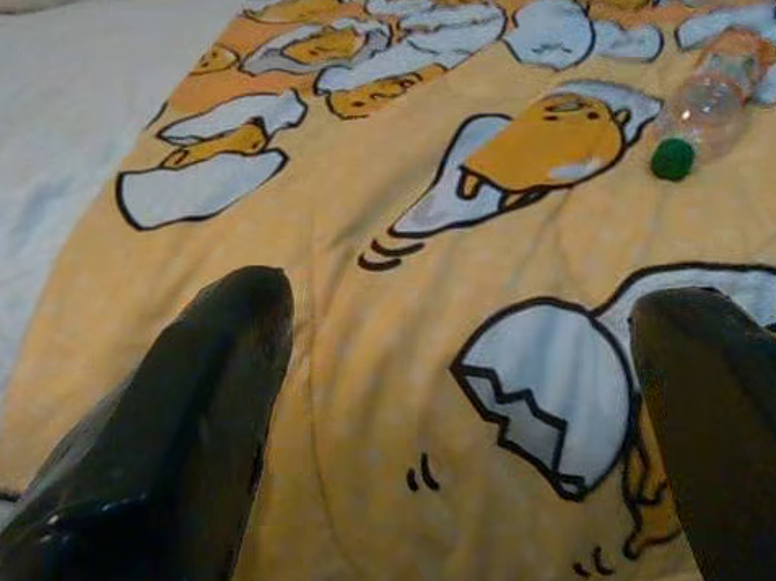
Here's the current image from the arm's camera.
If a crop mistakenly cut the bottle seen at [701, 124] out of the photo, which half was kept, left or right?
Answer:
left
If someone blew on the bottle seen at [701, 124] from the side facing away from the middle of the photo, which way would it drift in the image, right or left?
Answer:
left
